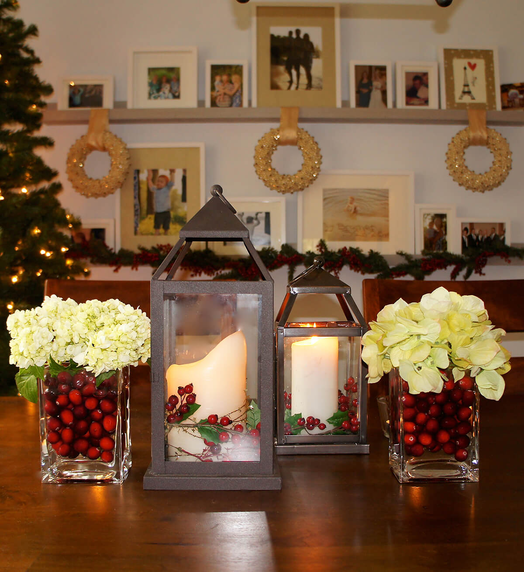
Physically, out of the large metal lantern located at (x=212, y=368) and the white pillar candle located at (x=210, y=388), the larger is the large metal lantern.
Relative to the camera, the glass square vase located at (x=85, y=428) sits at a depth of 89.0cm.
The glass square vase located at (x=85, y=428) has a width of 10.4cm.
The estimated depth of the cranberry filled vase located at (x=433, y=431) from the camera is 88.5cm.
